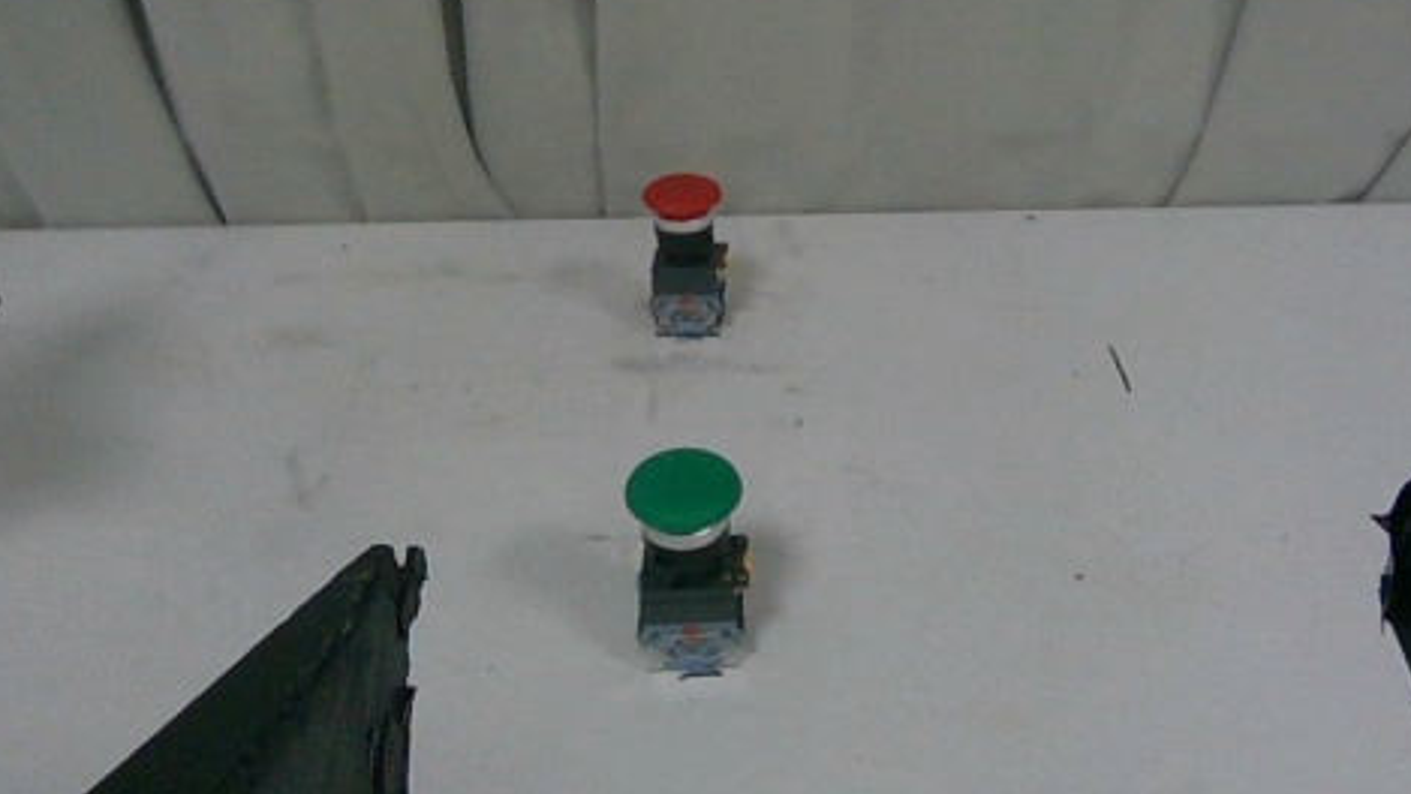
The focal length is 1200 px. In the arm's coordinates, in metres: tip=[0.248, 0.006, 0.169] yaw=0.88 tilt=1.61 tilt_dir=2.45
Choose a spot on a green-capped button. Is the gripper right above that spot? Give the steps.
Green-capped button: at (687, 572)
Where the gripper would land: below the picture
Gap right in the picture: about -0.036 m
Gap up in the picture: about 0.229 m
Picture right, in the arm's axes = (cos(yaw), sin(yaw)) = (cos(0.88), sin(0.88)) = (0.637, 0.771)
Picture up, in the arm's axes = (-sin(yaw), cos(yaw)) = (-0.771, 0.637)
Move = gap right * picture right + gap up * picture up = -0.036 * (0.637, 0.771) + 0.229 * (-0.771, 0.637) = (-0.199, 0.118) m
Goal = tip + move = (0.248, 0.006) + (-0.199, 0.118) = (0.049, 0.124) m
Length of the move = sqrt((-0.199)^2 + 0.118^2) = 0.231 m
Lined up (within 0.02 m)? 0.231 >= 0.02, so no
